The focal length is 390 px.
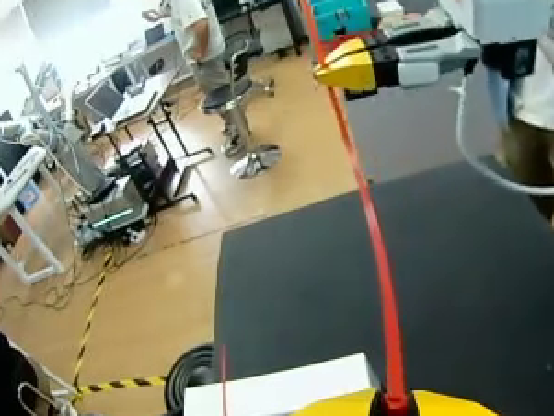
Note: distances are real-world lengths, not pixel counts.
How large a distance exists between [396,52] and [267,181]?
7.680 feet

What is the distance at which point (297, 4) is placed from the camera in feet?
14.361

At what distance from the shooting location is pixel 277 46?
15.566 feet

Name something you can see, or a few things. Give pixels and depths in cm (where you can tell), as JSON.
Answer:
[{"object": "tape", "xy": [374, 231]}, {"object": "white block", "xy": [286, 396], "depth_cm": 46.8}]

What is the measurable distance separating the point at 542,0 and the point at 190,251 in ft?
7.531

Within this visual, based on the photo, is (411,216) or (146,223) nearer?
(411,216)

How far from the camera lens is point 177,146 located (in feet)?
11.641

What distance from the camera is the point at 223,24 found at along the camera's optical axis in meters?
4.344

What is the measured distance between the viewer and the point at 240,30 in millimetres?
4427

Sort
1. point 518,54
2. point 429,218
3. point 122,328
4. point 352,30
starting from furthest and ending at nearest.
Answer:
point 122,328 → point 352,30 → point 429,218 → point 518,54

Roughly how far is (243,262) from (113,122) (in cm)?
185.6

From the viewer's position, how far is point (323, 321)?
66.5cm

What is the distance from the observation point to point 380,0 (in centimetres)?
229.4

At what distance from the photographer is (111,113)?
233.7cm

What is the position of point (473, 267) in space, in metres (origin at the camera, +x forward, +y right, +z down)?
(0.614, 0.341, 0.106)

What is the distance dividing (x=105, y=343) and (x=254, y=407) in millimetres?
1917

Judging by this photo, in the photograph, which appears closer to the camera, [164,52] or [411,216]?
[411,216]

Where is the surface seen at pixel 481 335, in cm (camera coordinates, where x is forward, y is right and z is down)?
(51.8, 30.6, 20.1)
